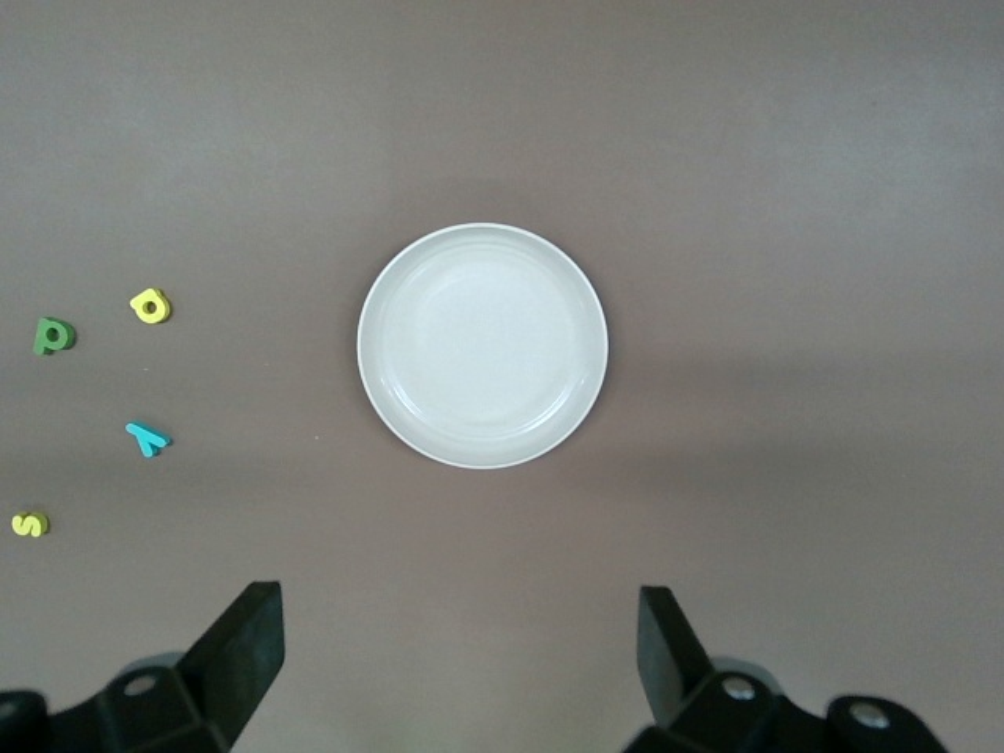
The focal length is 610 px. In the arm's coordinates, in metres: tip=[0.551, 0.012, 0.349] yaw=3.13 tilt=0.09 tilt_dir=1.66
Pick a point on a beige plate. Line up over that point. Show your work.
Beige plate: at (480, 344)
Where the gripper would land: (484, 366)
Gap right in the picture ≈ -0.003 m
Gap up in the picture ≈ 0.019 m
Picture right, in the arm's axes = (cos(yaw), sin(yaw)) = (cos(3.13), sin(3.13)) = (-1.000, 0.012)
Picture up, in the arm's axes = (-sin(yaw), cos(yaw)) = (-0.012, -1.000)
Move = gap right × picture right + gap up × picture up = -0.003 × (-1.000, 0.012) + 0.019 × (-0.012, -1.000) = (0.003, -0.019) m
Goal = tip + move = (0.551, 0.012) + (0.003, -0.019) = (0.554, -0.007) m
Distance to move = √(0.003² + (-0.019)²) = 0.019 m
Already lined up (within 0.02 m)? 0.019 < 0.02, so yes
